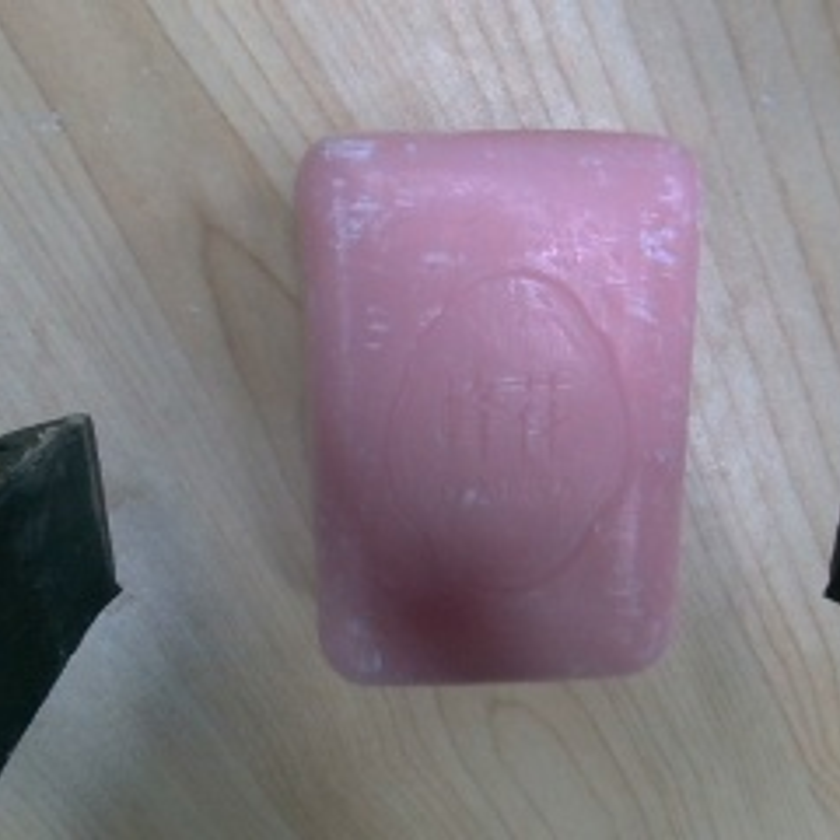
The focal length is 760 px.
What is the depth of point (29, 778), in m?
0.13
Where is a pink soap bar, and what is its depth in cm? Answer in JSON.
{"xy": [495, 404], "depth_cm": 9.7}
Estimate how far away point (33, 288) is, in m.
0.12
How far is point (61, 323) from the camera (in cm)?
12.0
